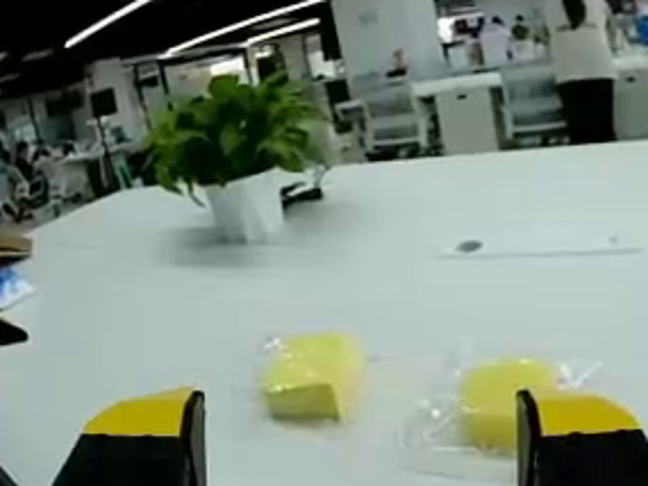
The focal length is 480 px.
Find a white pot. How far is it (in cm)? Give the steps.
Location: (248, 214)
Edge pixels: (215, 219), (281, 202)
Span in the image = √((281 - 215)² + (219 - 202)²) = 68 px
Real span ≈ 13.7 cm
Distance from the camera = focal length · real span / span in the image = 480 · 13.7 / 68 = 96.7 cm
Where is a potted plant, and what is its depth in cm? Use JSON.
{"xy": [223, 146], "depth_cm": 80.7}
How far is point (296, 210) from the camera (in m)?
1.099
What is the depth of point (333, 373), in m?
0.398
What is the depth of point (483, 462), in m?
0.307
